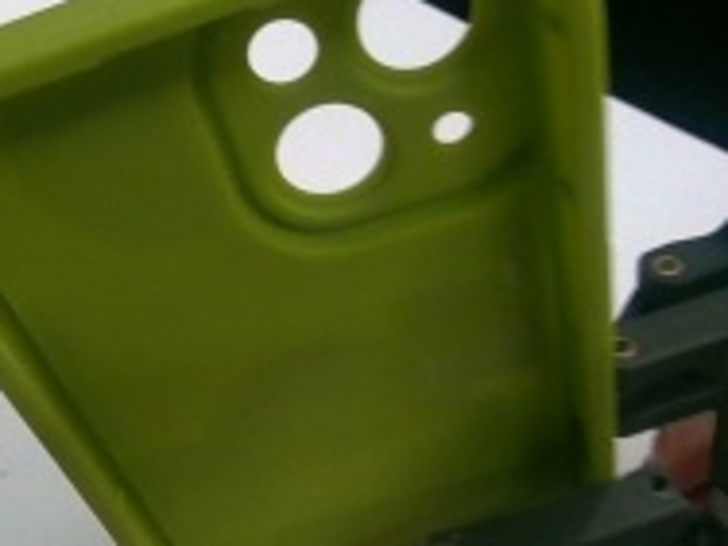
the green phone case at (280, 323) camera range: 109 mm
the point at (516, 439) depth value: 137 mm
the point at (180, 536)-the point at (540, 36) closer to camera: the point at (540, 36)
